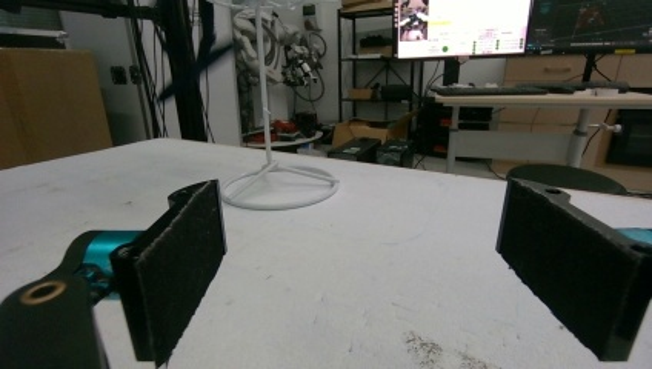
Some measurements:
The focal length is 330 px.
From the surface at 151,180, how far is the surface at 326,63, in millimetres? 3140 millimetres.
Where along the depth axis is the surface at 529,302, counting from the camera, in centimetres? 19.8 centimetres.
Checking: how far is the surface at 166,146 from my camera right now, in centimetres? 61.0 centimetres.
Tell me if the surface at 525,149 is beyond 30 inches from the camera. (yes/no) Yes.
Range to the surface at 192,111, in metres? 1.070 metres.
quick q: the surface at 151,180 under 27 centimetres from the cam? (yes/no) No.
